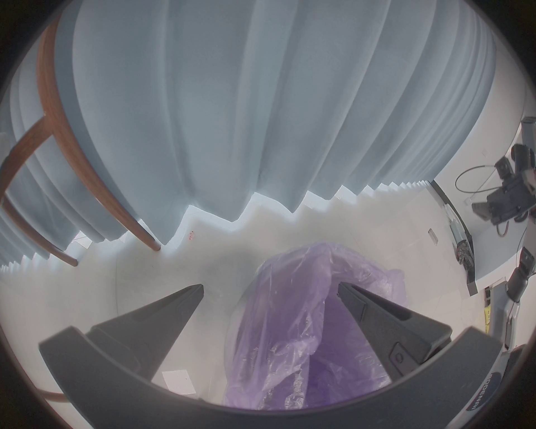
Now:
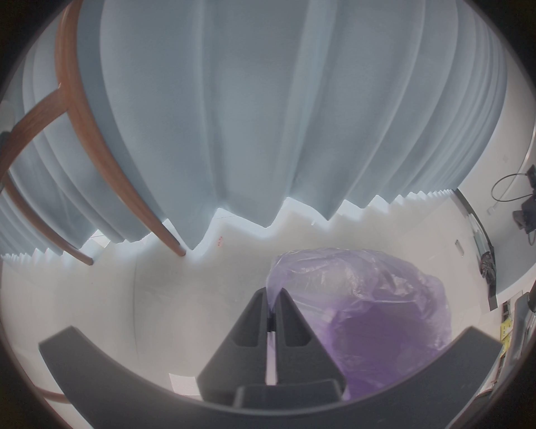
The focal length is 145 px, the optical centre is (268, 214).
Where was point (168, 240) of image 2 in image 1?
[143, 237]
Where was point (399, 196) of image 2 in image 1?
[368, 188]
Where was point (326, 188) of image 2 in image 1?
[288, 183]
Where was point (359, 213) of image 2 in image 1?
[325, 204]
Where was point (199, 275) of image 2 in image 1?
[174, 268]
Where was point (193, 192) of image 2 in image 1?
[163, 192]
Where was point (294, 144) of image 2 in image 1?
[248, 145]
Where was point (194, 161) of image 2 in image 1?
[161, 164]
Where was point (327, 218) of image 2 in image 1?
[292, 210]
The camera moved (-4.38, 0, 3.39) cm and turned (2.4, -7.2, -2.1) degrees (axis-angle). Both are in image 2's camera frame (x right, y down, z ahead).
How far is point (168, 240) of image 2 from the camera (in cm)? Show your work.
Same point in image 1: (143, 237)
Lens distortion: too large to triangulate
Depth by eye ≈ 26.8 cm
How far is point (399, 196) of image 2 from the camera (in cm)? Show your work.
Same point in image 1: (368, 188)
Lens distortion: too large to triangulate
Depth by eye ≈ 62.1 cm
